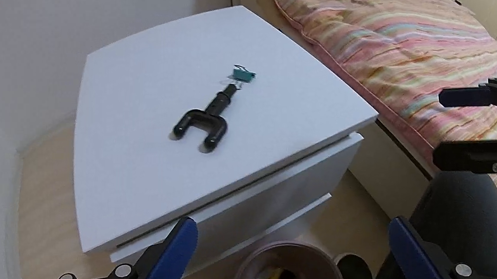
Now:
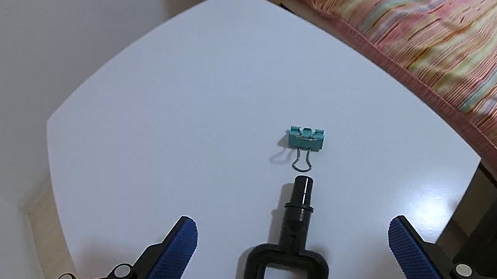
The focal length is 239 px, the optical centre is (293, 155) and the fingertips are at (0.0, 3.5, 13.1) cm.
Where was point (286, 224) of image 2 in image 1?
[212, 102]
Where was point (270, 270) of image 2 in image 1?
[193, 129]
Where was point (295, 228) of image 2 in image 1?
[216, 103]
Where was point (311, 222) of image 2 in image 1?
[229, 108]
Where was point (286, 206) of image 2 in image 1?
[217, 94]
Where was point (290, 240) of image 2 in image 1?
[211, 107]
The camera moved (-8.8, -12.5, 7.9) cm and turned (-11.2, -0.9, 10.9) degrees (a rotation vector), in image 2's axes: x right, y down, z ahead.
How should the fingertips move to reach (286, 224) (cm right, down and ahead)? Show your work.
Same point in image 1: (212, 102)
Lens distortion: small
Without the rotation = (212, 102) rotated by (11.2, 0.9, -10.9) degrees = (198, 68)
Disparity in y = 68 - 224 = -156 px
Pixels from centre = 68 - 155 = -87 px
Depth = (focal length * move down - pixels from centre * move ahead) / disparity = (239 * (-12.5) - (-87) * 7.9) / (-156) = (-2987.5 - (-687.3)) / (-156) = -2300.2 / (-156) = 14.7 cm
Right of the camera ~ -0.4 cm
Down from the camera ~ 4.4 cm
Offset = (right, down, depth) - fingertips = (-0.4, 4.4, 14.7) - (0.0, 3.5, 13.1) = (-0.4, 0.9, 1.6) cm
Between the fingers? maybe
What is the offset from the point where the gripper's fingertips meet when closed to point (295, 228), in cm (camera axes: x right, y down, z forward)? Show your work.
Same point in image 1: (216, 103)
Lens distortion: small
Without the rotation = (216, 103) rotated by (11.2, 0.9, -10.9) degrees = (202, 68)
Disparity in y = 68 - 228 = -160 px
Pixels from centre = 68 - 155 = -87 px
Depth = (focal length * move down - pixels from centre * move ahead) / disparity = (239 * (-12.5) - (-87) * 7.9) / (-160) = (-2987.5 - (-687.3)) / (-160) = -2300.2 / (-160) = 14.4 cm
Right of the camera ~ 0.1 cm
Down from the camera ~ 4.6 cm
Offset = (right, down, depth) - fingertips = (0.1, 4.6, 14.4) - (0.0, 3.5, 13.1) = (0.1, 1.1, 1.3) cm
Between the fingers? maybe
